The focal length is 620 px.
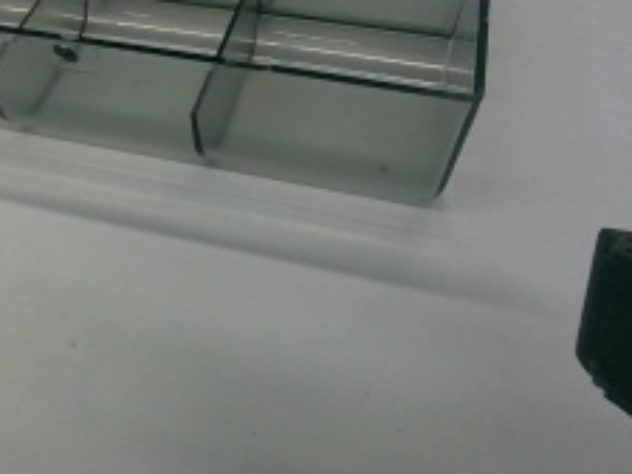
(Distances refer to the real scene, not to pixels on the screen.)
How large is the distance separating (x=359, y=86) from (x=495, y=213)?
2.25 inches

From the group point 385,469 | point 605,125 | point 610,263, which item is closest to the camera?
point 610,263

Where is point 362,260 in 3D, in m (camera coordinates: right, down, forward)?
(0.011, 0.006, 0.157)

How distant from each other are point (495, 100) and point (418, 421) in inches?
4.03

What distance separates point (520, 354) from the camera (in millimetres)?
147

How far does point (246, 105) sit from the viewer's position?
0.480ft

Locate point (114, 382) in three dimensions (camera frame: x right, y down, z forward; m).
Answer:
(-0.046, 0.033, 0.136)

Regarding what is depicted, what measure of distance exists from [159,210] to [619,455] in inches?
4.64

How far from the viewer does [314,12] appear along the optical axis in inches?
8.11

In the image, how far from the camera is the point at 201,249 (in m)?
0.156

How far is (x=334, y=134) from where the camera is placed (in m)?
0.150

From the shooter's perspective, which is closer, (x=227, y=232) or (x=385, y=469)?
(x=385, y=469)

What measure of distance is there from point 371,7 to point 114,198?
0.106 meters

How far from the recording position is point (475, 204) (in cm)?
16.9

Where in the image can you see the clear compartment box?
[331,128]

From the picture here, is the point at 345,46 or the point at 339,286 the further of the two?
the point at 345,46

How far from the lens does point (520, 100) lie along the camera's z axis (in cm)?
19.2

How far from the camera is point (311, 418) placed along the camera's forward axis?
0.442ft
